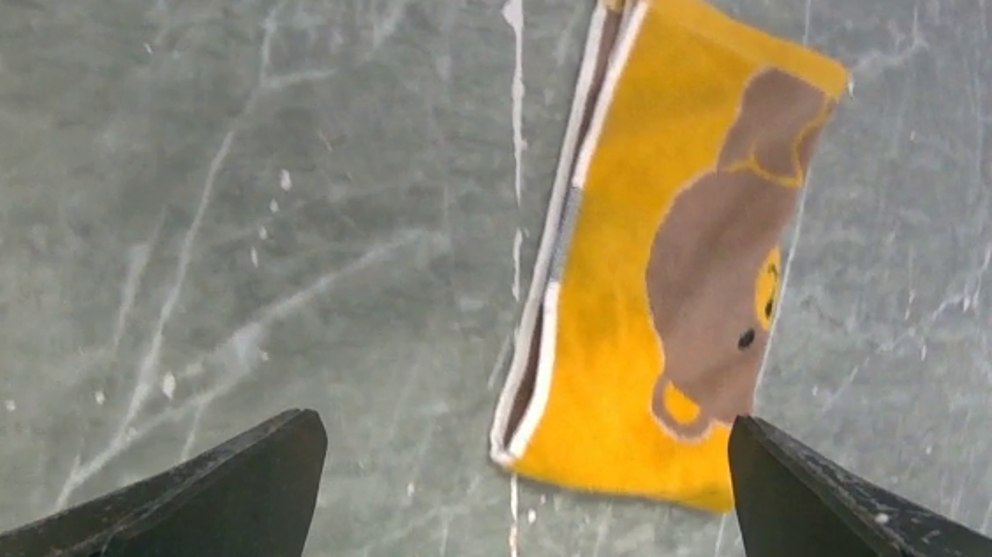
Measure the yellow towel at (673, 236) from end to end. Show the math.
Real size ≈ 23.6 cm
Endpoints: (611, 492), (727, 18)
Apparent size = √((727 − 611)² + (492 − 18)²) = 488 px
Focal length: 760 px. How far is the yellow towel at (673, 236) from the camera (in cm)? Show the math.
Depth = focal length × real size / apparent size = 760 × 23.6 / 488 = 36.8 cm
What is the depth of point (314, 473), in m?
0.147
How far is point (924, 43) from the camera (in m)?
0.555
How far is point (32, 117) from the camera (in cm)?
23.1
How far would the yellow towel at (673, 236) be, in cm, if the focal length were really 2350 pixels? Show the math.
Depth = focal length × real size / apparent size = 2350 × 23.6 / 488 = 113.6 cm
